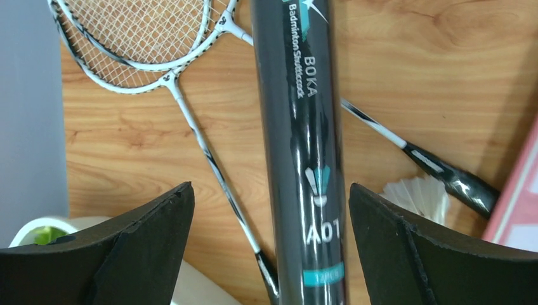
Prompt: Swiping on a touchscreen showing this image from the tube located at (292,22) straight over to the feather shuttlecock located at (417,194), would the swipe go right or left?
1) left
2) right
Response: 2

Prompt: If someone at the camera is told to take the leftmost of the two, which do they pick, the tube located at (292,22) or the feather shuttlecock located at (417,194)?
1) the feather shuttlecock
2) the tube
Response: 2

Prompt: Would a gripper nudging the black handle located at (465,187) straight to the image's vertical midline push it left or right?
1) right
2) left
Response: 2

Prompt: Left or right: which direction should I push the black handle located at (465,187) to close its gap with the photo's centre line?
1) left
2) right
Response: 1

